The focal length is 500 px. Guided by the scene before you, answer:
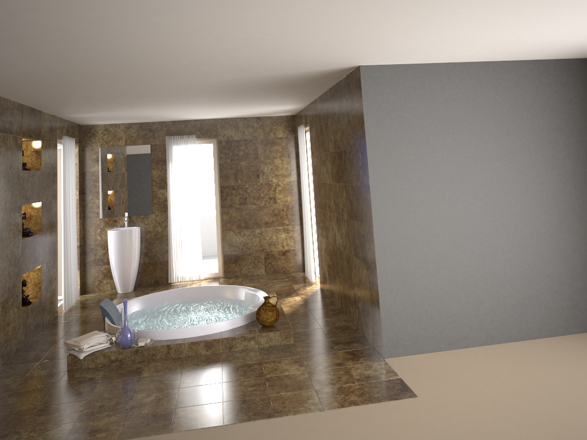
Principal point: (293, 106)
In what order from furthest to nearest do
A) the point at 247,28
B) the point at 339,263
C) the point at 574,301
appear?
1. the point at 339,263
2. the point at 574,301
3. the point at 247,28

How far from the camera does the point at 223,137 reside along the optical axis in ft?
26.1

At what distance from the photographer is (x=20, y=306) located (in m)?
5.04

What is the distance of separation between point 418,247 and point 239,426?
6.54 ft

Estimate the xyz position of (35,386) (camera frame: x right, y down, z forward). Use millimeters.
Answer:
(-2101, 2282, 4031)

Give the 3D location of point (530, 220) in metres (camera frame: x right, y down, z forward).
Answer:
(2.15, 1.04, 4.49)

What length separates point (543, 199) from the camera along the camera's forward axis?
4.53 metres

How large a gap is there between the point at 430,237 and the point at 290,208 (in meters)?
3.88

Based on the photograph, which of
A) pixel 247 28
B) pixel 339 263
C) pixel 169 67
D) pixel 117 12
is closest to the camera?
pixel 117 12

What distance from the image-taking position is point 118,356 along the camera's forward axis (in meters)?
4.39

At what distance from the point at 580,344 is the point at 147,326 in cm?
407

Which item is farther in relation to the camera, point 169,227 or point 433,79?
point 169,227

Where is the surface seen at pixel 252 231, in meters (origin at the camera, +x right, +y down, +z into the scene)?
(-0.65, 1.99, 7.83)

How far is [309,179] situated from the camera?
7.85 meters

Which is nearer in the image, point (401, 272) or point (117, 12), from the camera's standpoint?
point (117, 12)

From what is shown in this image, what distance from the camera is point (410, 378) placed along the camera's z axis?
3.73 metres

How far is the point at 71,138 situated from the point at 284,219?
340 cm

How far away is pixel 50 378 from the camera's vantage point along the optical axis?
4.18 metres

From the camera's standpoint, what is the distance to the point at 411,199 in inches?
171

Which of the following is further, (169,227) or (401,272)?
(169,227)

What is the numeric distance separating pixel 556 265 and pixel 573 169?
891 millimetres

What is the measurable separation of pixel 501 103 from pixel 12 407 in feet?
15.4

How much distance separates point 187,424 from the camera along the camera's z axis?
10.7 ft
